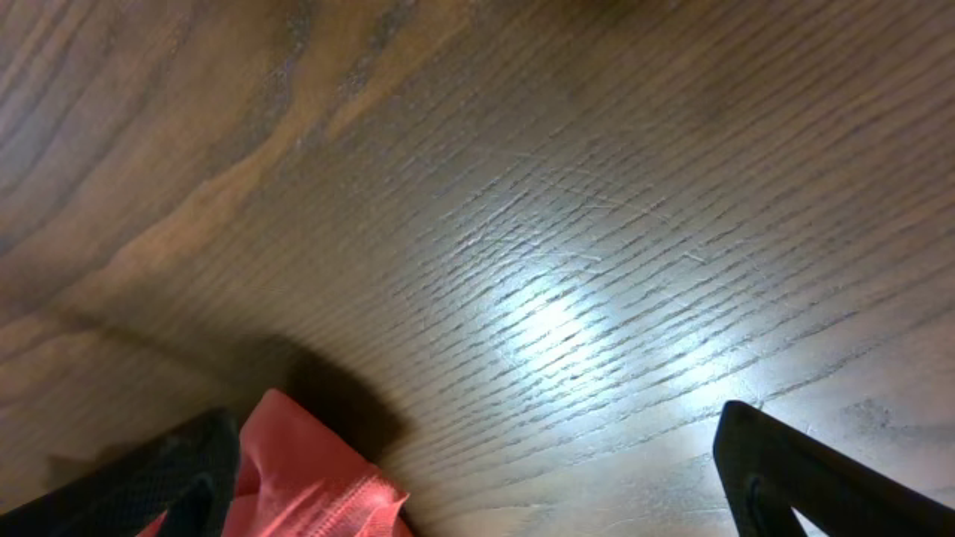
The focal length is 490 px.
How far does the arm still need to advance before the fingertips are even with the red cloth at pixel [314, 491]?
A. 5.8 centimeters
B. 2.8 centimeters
A. 5.8 centimeters
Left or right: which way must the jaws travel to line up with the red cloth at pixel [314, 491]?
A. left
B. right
A. left
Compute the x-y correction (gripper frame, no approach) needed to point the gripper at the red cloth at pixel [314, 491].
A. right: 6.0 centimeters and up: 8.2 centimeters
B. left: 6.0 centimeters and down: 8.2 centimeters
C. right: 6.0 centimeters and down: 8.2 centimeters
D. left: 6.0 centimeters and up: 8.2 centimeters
B. left: 6.0 centimeters and down: 8.2 centimeters
